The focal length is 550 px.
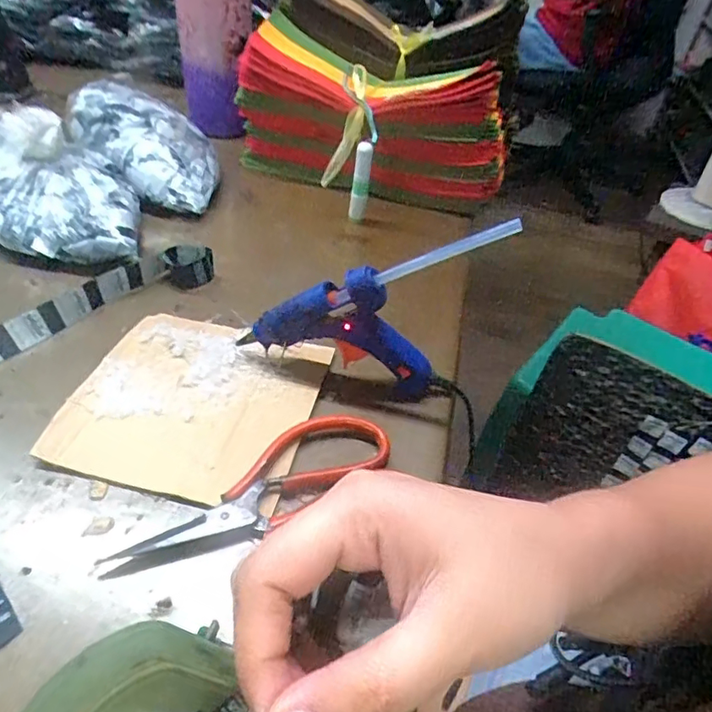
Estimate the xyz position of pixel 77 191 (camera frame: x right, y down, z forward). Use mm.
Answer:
(-246, -145, 482)

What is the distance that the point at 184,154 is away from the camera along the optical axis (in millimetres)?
572

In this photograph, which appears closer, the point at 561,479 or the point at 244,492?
the point at 244,492

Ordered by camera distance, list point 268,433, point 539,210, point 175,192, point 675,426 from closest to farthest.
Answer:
point 268,433 → point 175,192 → point 675,426 → point 539,210

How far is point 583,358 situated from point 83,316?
1.887 feet

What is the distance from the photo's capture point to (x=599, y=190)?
2196mm

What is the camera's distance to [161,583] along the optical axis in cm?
28.9

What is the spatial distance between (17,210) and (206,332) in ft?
0.702

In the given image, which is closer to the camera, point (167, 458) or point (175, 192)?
point (167, 458)

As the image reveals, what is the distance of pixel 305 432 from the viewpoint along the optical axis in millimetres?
365

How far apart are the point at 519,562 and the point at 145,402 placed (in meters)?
0.291

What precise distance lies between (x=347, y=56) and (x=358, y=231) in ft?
0.710

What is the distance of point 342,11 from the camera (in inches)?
24.50

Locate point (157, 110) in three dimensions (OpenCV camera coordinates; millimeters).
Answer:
(-216, -268, 594)

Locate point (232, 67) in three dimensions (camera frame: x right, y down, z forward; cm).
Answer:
(-15.4, -35.8, 67.7)

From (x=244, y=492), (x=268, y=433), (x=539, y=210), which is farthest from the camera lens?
(x=539, y=210)

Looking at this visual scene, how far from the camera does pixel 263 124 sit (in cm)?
64.9

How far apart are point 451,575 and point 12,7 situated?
1.056m

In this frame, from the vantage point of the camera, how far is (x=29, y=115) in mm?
493

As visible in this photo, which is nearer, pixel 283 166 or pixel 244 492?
pixel 244 492

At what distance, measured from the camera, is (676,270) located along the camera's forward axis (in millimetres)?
1473

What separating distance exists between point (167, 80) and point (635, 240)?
1573 millimetres

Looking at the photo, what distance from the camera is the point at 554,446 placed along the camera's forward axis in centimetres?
78.5
